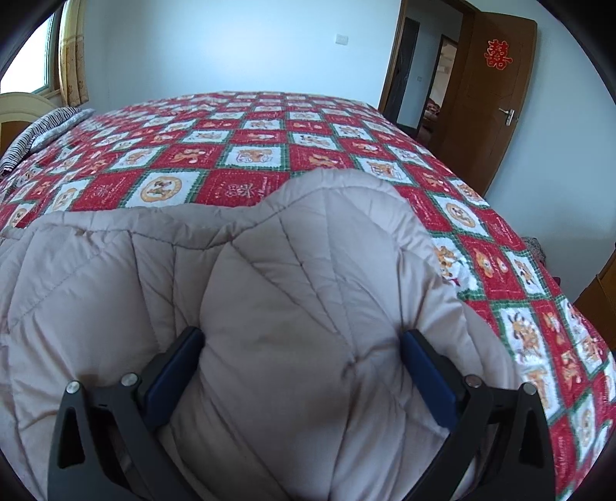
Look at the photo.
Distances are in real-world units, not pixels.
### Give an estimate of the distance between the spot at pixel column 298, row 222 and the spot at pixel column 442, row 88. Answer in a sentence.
From the spot at pixel column 298, row 222 to the spot at pixel column 442, row 88 it is 165.8 in.

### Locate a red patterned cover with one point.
column 231, row 154

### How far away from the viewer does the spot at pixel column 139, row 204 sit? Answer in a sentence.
The z-distance from the camera to the spot at pixel column 139, row 204 is 7.8 in.

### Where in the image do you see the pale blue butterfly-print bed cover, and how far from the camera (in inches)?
I'd need a view that shows the pale blue butterfly-print bed cover, and this one doesn't.

